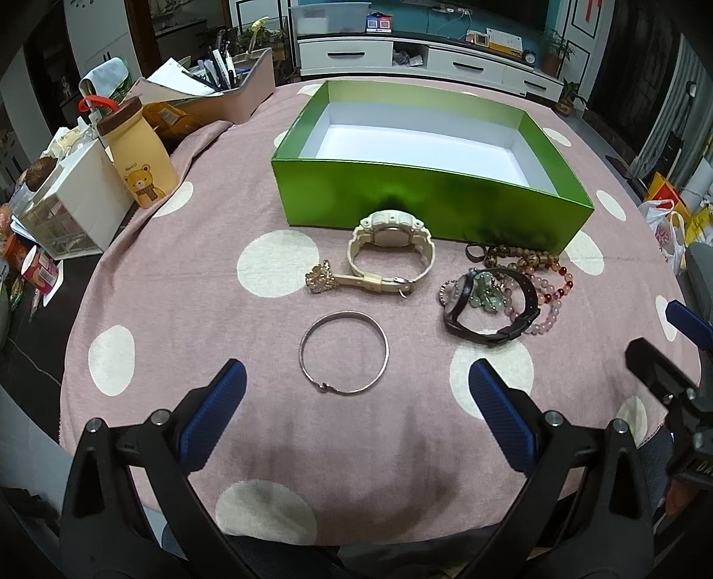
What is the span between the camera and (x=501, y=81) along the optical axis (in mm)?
1383

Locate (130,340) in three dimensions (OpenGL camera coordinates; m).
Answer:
(-0.204, -0.053, -0.180)

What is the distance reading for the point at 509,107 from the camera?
0.884 ft

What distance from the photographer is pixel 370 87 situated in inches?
11.31

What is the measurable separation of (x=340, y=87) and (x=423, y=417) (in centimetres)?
37.1

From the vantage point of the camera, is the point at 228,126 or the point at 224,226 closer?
the point at 224,226

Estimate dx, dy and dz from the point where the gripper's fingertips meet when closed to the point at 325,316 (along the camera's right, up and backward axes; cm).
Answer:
(-2.2, 1.0, -6.4)

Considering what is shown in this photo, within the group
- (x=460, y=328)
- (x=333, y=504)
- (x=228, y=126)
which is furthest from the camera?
(x=228, y=126)

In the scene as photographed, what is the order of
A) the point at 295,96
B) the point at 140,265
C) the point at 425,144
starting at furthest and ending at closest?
the point at 295,96, the point at 425,144, the point at 140,265

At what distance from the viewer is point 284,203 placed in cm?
21.9

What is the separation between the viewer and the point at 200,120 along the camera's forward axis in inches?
13.59

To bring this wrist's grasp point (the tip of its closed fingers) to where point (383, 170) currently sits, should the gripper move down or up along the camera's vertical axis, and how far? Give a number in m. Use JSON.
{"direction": "up", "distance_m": 0.113}

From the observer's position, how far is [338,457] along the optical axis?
0.147 meters

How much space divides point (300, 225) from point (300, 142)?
8.3 cm

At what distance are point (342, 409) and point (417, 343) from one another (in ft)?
0.229

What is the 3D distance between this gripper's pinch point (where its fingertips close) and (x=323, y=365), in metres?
0.058

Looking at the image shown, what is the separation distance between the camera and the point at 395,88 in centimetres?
28.4

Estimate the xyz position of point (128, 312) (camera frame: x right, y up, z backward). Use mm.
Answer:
(-218, -30, -194)

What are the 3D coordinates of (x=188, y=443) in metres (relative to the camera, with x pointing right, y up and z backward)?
(-0.048, -0.047, -0.057)

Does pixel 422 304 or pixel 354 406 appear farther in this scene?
pixel 422 304

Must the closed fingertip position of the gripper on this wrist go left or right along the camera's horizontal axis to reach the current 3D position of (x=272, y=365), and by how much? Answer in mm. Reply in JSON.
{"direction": "left", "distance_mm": 58}

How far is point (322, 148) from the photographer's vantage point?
1.012 feet

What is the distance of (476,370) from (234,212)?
0.257 m

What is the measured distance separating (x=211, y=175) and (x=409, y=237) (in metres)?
0.260

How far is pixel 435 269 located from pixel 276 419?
166 millimetres

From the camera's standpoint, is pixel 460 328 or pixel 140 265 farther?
pixel 140 265

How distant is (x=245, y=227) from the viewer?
244 millimetres
